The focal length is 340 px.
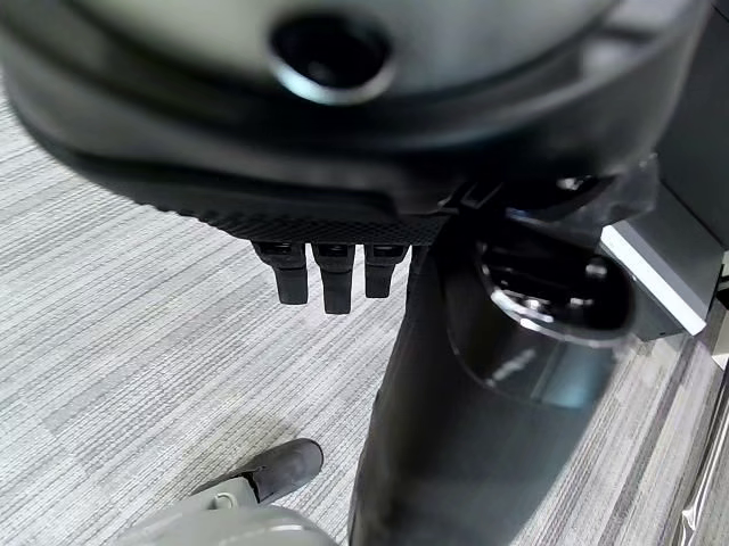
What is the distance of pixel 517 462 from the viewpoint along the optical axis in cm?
6.5

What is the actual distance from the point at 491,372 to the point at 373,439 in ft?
0.15

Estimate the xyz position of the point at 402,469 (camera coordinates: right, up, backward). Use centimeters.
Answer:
(0.5, -4.2, -7.9)

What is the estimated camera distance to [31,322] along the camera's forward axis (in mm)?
469

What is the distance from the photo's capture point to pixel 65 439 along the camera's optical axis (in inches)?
17.33

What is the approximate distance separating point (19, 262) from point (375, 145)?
67.4 cm

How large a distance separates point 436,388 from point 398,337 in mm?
18

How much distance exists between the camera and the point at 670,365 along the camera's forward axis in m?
0.96

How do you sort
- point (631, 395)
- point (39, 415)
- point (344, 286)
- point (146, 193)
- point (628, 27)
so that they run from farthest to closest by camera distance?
1. point (631, 395)
2. point (39, 415)
3. point (344, 286)
4. point (146, 193)
5. point (628, 27)

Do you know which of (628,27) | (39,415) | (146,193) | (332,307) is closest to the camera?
(628,27)

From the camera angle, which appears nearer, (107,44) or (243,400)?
(107,44)

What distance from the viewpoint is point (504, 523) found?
0.245ft

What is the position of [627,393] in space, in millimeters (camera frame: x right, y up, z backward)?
(607, -264, -856)

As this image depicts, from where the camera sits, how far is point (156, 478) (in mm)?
460

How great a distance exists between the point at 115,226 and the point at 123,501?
0.40m

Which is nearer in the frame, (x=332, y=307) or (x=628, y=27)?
(x=628, y=27)

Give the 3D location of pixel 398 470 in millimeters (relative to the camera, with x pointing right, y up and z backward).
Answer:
(4, -43, -80)

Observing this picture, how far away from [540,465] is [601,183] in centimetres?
5.3

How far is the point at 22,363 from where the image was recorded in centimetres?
44.9

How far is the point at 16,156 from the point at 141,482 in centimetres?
54.4

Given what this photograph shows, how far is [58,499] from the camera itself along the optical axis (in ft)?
1.38

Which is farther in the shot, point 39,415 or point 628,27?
point 39,415

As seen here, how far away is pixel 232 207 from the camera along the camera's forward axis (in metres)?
0.07
